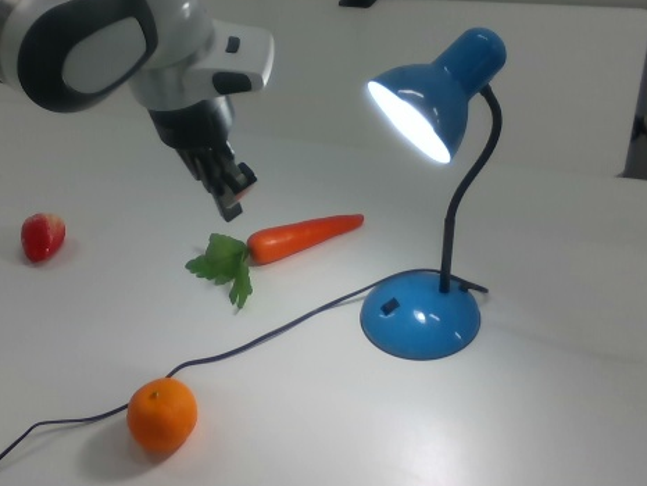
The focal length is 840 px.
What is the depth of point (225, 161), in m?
0.778
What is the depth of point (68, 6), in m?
0.602
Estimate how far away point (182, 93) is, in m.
0.709
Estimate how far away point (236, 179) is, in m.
0.775
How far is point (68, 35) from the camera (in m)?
0.597
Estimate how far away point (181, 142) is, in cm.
75.7
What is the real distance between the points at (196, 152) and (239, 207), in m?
0.090
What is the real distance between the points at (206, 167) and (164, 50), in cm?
15.3
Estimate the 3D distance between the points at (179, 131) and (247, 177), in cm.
7.8
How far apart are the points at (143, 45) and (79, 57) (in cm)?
5.4
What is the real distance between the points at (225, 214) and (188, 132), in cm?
14.4
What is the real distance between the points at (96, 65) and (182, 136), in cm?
15.0
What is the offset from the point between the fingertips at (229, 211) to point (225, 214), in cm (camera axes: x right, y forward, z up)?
-0.4, -1.3, -0.2
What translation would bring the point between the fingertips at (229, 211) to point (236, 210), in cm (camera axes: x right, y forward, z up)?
0.8, -1.6, 0.2
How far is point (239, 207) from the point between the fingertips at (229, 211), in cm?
2.0
